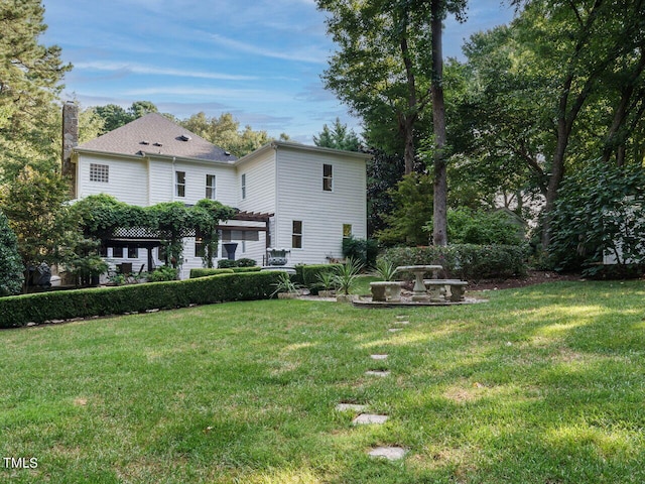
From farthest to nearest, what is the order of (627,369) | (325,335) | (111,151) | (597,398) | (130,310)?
(111,151), (130,310), (325,335), (627,369), (597,398)

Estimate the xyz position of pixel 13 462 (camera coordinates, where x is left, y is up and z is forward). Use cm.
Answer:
(157, -112, 217)

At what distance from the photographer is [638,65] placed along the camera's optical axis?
12094 millimetres

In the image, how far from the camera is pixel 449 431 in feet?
7.38

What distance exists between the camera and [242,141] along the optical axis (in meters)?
37.9

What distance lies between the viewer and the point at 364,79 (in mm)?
20422

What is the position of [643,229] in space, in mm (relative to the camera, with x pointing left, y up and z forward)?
(-6947, 273, 9273)

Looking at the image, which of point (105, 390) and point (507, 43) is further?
point (507, 43)

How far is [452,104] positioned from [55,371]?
15933 millimetres

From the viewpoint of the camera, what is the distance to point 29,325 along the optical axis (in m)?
8.24

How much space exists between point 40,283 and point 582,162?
21479 mm

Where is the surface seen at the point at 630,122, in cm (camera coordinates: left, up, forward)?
(-920, 357, 1280)

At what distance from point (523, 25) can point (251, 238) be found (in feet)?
44.3

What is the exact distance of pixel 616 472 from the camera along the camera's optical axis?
5.77 feet

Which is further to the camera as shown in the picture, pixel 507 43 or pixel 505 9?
pixel 507 43

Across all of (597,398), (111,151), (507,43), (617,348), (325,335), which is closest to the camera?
(597,398)

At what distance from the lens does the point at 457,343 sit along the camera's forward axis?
4.36 m

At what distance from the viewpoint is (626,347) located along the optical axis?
3689mm

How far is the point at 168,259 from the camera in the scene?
604 inches

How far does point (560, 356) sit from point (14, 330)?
8.54 metres

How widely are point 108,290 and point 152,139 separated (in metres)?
13.8

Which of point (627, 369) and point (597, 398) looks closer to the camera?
point (597, 398)

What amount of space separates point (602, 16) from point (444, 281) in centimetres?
998
